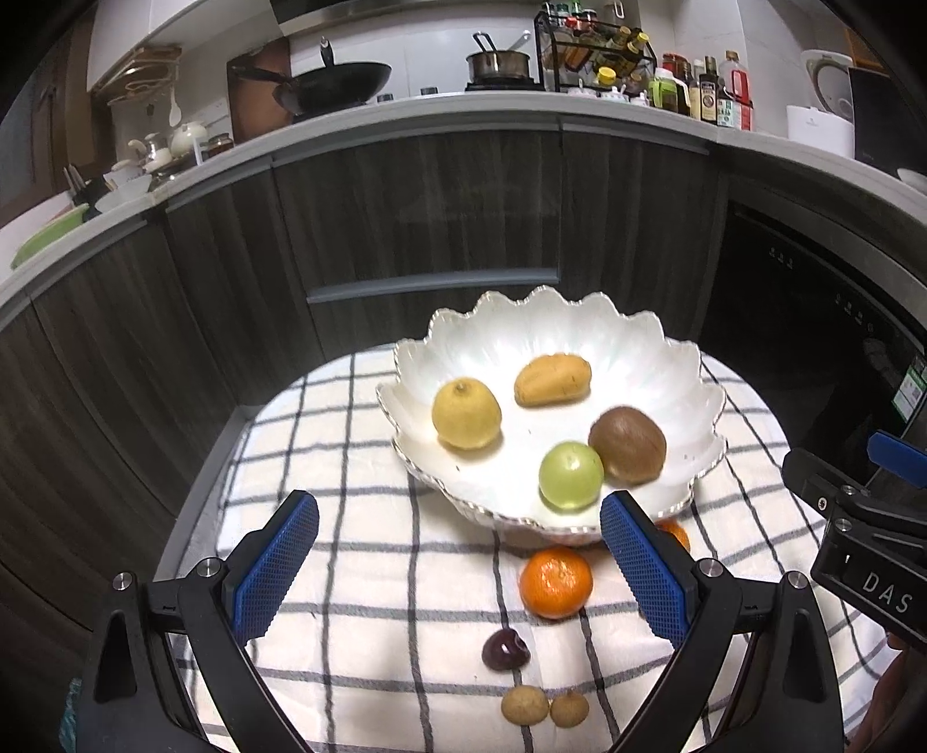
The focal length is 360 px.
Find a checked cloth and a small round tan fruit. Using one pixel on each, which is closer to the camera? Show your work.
Checked cloth: pixel (368, 654), depth ≈ 17.9 cm
Small round tan fruit: pixel (464, 409), depth ≈ 26.2 cm
Depths: 17.9 < 26.2
Answer: checked cloth
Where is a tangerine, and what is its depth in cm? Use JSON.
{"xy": [555, 584], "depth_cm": 18.2}
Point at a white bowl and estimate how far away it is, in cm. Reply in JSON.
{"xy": [642, 369], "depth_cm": 32.9}
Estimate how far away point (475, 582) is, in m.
0.219
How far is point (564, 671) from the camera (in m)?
0.163
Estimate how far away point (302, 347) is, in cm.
87.4
